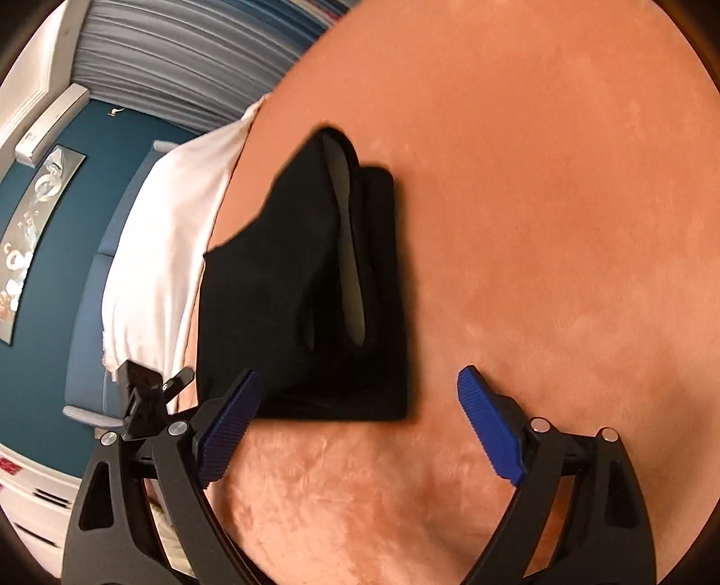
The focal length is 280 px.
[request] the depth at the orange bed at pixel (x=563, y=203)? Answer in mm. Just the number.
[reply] 108
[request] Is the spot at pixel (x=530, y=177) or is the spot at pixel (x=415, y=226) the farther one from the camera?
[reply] spot at pixel (x=415, y=226)
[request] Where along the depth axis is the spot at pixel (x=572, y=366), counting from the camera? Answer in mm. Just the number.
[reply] 91
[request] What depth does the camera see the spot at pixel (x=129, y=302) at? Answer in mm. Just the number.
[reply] 755
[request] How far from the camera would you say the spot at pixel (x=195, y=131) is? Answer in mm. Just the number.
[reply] 1816
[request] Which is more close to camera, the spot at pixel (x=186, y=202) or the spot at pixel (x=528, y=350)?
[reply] spot at pixel (x=528, y=350)
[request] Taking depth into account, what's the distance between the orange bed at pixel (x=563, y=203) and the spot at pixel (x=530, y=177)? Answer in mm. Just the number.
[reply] 27
